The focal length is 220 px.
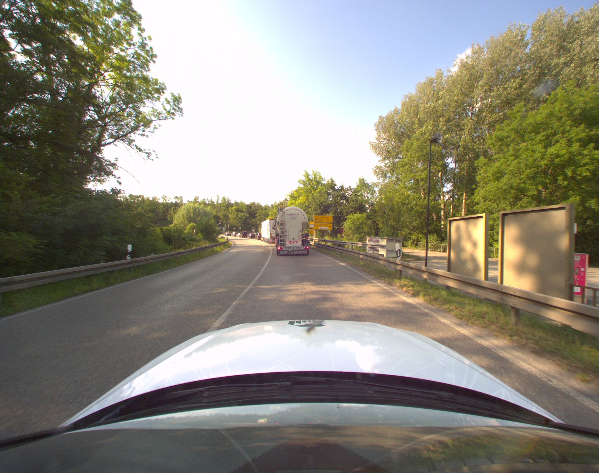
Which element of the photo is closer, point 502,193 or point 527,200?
point 527,200

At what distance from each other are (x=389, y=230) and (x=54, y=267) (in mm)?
22139

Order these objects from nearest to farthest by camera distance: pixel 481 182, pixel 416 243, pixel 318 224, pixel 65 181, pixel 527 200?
pixel 65 181 → pixel 527 200 → pixel 481 182 → pixel 318 224 → pixel 416 243

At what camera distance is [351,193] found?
42010 millimetres

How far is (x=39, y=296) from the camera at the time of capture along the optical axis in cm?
549

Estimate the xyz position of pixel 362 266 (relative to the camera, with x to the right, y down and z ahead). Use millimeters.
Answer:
(2770, 1446, 10606)

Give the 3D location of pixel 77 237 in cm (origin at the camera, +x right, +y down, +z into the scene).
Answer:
(-953, 8, 944)

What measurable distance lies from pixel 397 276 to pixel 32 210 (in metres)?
12.4

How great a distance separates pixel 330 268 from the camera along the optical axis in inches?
413

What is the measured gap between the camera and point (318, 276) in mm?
8550

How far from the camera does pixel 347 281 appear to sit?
7419mm

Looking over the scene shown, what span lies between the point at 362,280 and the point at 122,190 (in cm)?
2182

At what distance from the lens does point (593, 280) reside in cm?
1143

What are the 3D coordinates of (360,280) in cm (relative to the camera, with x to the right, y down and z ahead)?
(194, 152, 773)

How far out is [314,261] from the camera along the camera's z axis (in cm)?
1333

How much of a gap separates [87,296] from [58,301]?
53 centimetres

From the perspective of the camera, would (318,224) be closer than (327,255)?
No

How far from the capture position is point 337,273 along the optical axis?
9060mm

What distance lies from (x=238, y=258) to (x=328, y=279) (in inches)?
360

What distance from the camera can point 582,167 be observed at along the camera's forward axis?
652 inches

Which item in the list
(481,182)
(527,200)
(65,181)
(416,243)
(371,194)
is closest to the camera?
(65,181)

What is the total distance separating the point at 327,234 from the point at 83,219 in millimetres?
33069
